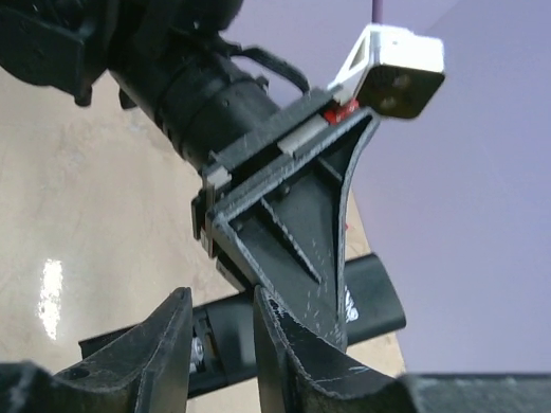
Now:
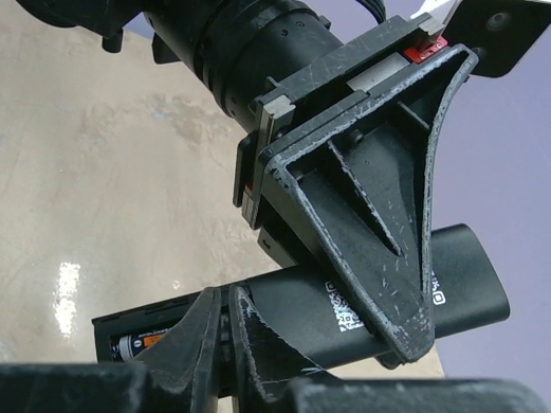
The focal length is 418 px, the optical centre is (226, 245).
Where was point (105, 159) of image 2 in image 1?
[83, 174]
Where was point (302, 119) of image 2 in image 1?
[240, 179]
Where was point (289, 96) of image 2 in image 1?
[227, 167]
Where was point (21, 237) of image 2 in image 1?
[7, 252]
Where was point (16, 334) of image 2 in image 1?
[6, 342]
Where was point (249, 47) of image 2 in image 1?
[196, 113]
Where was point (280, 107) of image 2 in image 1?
[220, 177]
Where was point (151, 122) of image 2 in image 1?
[127, 135]
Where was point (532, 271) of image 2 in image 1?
[479, 268]
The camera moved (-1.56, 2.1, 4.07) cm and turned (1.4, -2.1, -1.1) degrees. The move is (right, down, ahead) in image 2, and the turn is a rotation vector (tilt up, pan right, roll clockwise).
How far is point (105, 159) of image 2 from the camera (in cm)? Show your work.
In image 1: (83, 174)
Lens distortion: small
With the camera's turn undone = (83, 174) rotated by (-1.4, 2.1, 1.1) degrees = (102, 183)
Shift in y = 183 − 159 = 24 px
Pixels from centre = 183 − 245 = -62 px
Depth = (focal length × move down − pixels from centre × move ahead) / shift = (418 × 2.1 − (-62) × 4.07) / 24 = (877.8 − (-252.34)) / 24 = 1130.14 / 24 = 47.1 cm
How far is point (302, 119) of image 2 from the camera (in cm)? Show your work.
In image 1: (240, 179)
Lens distortion: small
With the camera's turn undone = (240, 179) rotated by (-1.4, 2.1, 1.1) degrees = (256, 190)
Shift in y = 190 − 119 = 71 px
Pixels from centre = 190 − 245 = -55 px
Depth = (focal length × move down − pixels from centre × move ahead) / shift = (418 × 2.1 − (-55) × 4.07) / 71 = (877.8 − (-223.85)) / 71 = 1101.65 / 71 = 15.5 cm
